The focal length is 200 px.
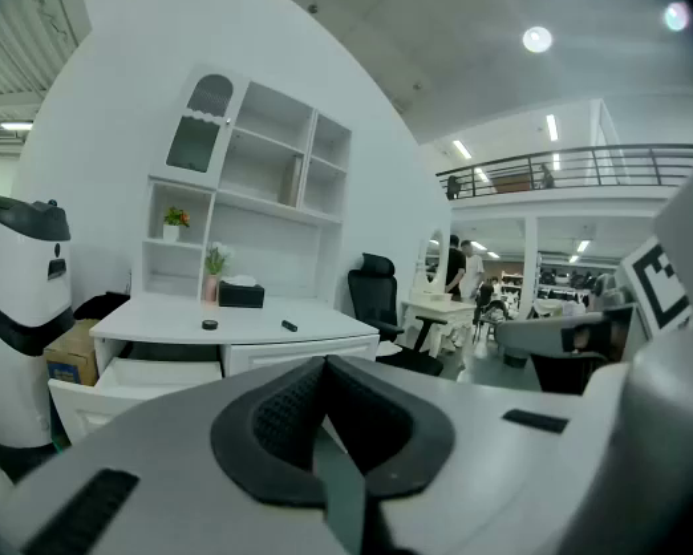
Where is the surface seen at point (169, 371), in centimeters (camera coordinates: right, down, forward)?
(-53.5, 30.4, 45.4)

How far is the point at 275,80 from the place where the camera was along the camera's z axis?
35.48 inches

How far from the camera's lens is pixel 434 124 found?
376.0 cm

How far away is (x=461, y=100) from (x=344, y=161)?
14.989 feet

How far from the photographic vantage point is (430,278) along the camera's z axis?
92.60 inches

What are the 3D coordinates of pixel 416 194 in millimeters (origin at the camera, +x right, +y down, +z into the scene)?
(742, -857, 1957)

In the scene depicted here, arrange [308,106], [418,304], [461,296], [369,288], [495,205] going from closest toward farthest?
[308,106], [369,288], [418,304], [461,296], [495,205]

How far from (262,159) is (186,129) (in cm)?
46.5

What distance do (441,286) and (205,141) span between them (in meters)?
2.710

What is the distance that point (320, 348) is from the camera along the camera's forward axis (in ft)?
2.224

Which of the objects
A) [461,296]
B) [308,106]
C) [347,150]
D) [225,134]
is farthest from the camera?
[461,296]

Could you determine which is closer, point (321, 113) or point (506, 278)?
point (321, 113)

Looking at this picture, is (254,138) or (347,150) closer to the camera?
(254,138)

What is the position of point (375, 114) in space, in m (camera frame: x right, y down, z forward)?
(0.291, -1.453, 1.480)

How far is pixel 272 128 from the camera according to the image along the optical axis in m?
0.971

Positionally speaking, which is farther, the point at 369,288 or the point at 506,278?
the point at 506,278

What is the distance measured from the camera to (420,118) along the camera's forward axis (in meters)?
3.965

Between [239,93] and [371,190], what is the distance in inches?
44.70

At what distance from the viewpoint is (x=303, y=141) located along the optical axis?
37.26 inches

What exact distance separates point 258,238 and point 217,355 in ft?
2.324

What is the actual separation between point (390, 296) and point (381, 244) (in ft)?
1.445

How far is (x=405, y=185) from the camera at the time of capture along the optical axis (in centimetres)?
182.1

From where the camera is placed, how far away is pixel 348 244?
144.6cm
